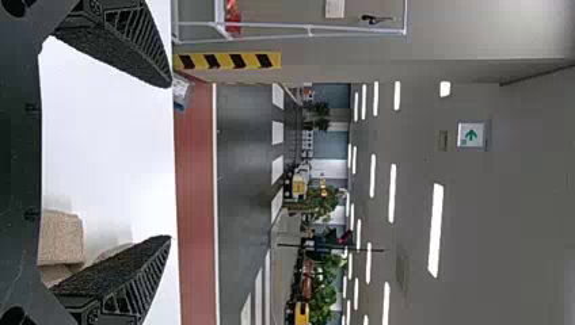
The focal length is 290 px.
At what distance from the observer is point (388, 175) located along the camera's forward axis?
684.2 centimetres

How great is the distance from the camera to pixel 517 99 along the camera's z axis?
94.47 inches

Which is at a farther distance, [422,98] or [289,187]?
[289,187]

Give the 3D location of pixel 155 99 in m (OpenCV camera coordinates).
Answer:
(-0.230, -0.107, 0.508)

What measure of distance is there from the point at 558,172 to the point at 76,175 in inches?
104.39

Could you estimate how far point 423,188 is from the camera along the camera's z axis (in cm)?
452.1

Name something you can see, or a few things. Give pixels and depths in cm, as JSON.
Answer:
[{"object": "towel", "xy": [61, 239], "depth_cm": 28.2}]

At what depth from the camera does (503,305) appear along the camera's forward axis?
2.52 meters

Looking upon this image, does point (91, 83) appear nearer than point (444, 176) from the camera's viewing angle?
Yes

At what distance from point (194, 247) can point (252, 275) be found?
103.34 inches

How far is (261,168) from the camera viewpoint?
18.475 feet

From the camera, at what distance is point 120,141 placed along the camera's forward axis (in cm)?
42.6

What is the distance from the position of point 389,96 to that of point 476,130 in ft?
14.12

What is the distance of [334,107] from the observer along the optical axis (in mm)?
11415

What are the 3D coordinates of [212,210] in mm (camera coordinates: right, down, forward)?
(-812, 532, 3161)

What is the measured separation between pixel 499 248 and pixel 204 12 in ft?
10.24

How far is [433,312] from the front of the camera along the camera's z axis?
4027 millimetres

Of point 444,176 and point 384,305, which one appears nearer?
point 444,176
